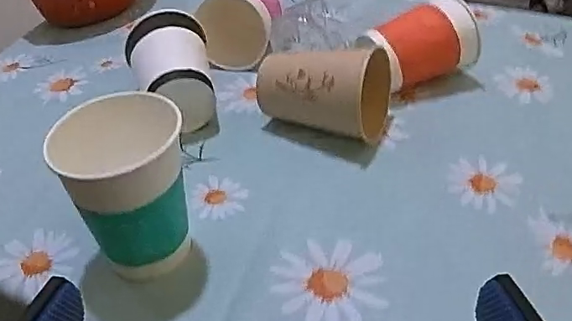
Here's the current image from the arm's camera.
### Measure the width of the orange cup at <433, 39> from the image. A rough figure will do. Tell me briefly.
Something like 6 centimeters.

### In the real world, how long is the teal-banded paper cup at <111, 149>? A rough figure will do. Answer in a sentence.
It's 10 centimeters long.

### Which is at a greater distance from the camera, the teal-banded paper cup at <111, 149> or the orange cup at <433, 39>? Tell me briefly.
The orange cup, by depth.

